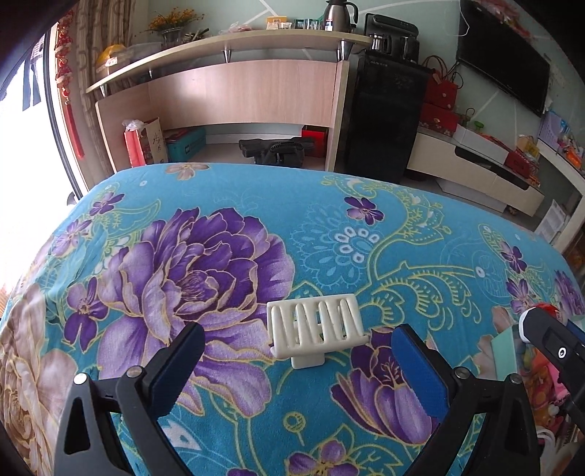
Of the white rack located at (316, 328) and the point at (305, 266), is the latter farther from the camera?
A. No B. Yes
B. Yes
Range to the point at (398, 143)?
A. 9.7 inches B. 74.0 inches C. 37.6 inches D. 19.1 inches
C. 37.6 inches
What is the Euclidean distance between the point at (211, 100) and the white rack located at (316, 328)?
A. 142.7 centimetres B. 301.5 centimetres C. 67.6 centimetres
A. 142.7 centimetres
